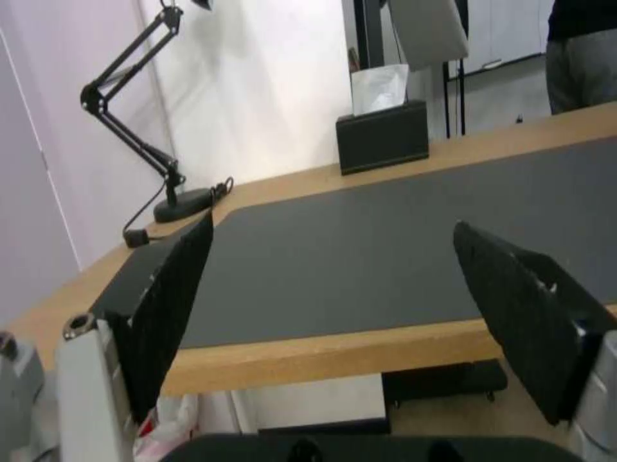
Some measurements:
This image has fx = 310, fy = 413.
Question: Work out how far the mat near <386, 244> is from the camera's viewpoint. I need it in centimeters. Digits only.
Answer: 38.4

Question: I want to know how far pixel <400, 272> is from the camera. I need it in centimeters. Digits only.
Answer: 32.6

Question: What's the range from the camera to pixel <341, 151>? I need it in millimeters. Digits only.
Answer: 704

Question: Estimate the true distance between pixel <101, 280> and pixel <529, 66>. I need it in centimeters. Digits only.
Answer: 317.7

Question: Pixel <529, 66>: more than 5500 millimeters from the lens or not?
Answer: no

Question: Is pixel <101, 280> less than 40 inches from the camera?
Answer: yes

